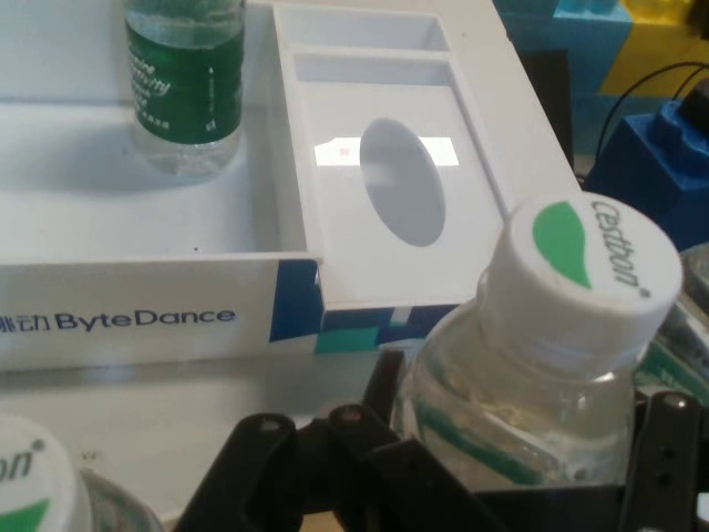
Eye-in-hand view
**Give the depth of pixel 410,272 relative to the camera. Measure in cm. Return JSON.**
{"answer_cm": 29.7}

**What is the distance between the camera and pixel 640,96 in cm? Return JSON.**
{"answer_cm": 128.7}

**Let me check the distance from pixel 302,255 to pixel 407,188. Measure in cm. Return JSON.**
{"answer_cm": 9.1}

**Is the distance from the camera to pixel 302,255 greater than the distance to pixel 583,49? Return JSON.**
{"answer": false}

**Looking at this photo, what's the depth of pixel 407,188 in cm? Return JSON.**
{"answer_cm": 35.3}

